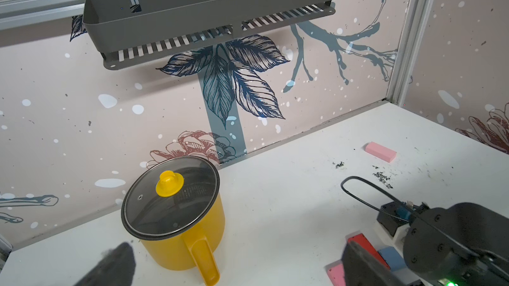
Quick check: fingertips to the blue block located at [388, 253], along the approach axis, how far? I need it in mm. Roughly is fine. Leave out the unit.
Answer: 164
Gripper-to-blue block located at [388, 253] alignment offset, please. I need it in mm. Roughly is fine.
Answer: 250 to the right, then 240 down
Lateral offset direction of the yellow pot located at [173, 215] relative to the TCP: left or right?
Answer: left
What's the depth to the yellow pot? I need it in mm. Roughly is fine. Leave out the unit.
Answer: 334
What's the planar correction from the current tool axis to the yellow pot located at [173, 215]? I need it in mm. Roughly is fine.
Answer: 99 to the left, then 175 down
